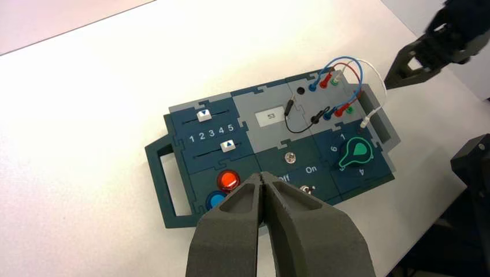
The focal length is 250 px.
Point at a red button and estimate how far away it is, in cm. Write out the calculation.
Pixel: (229, 178)
Endpoints: (218, 187), (237, 173)
Apparent size = sqrt((237 - 218)**2 + (187 - 173)**2) = 24 px
Actual size ~ 3.3 cm
Distance from the camera = focal length * actual size / apparent size = 250 * 3.3 / 24 = 34.4 cm
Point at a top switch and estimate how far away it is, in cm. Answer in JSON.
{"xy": [203, 115], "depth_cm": 37.4}
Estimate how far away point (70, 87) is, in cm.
45.9
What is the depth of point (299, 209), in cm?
9.0
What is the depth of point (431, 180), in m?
0.499
